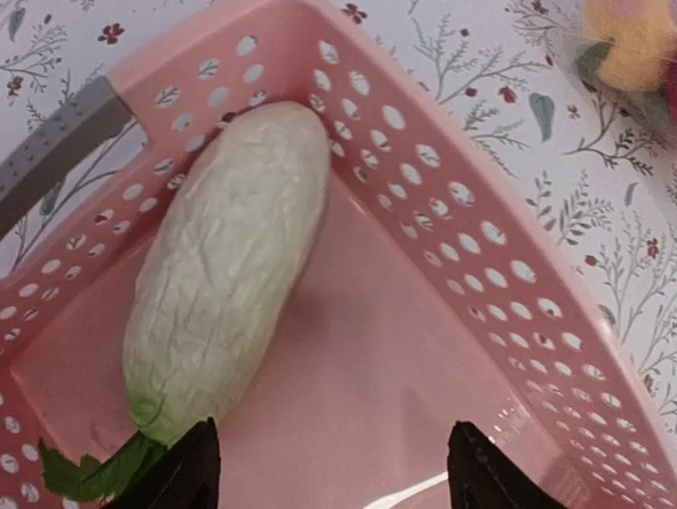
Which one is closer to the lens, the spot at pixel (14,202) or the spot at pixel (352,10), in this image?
The spot at pixel (14,202)

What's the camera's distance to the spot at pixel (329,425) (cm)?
15.7 centimeters

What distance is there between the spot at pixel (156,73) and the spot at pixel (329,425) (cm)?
14.7 centimeters

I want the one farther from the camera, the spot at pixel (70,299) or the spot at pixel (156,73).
The spot at pixel (70,299)

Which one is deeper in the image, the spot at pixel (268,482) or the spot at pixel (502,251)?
The spot at pixel (268,482)

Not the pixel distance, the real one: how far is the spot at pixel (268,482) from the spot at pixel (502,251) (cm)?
13.5 centimeters

